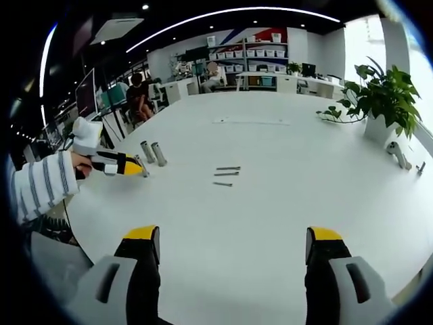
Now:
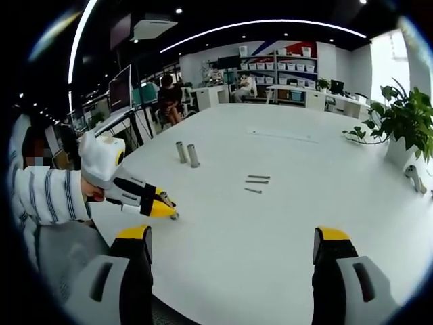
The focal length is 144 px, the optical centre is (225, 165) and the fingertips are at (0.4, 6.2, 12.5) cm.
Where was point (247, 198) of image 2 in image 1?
[218, 194]
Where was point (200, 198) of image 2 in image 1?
[169, 199]
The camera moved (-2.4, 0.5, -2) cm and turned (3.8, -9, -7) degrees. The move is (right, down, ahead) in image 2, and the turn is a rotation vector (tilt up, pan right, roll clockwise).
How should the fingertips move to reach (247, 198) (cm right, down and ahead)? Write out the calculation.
In image 1: (218, 194)
Lens distortion: too large to triangulate
Depth ≈ 28.4 cm
Right of the camera ≈ 4.4 cm
Down from the camera ≈ 6.7 cm
Offset = (right, down, depth) − fingertips = (4.4, 6.7, 28.4) − (0.4, 6.2, 12.5) = (4.0, 0.5, 15.9) cm
Between the fingers? no
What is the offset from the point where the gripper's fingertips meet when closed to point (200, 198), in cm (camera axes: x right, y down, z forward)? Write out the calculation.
In image 1: (169, 199)
Lens distortion: too large to triangulate
Depth ≈ 30.0 cm
Right of the camera ≈ -5.4 cm
Down from the camera ≈ 6.9 cm
Offset = (right, down, depth) − fingertips = (-5.4, 6.9, 30.0) − (0.4, 6.2, 12.5) = (-5.8, 0.7, 17.5) cm
Between the fingers? no
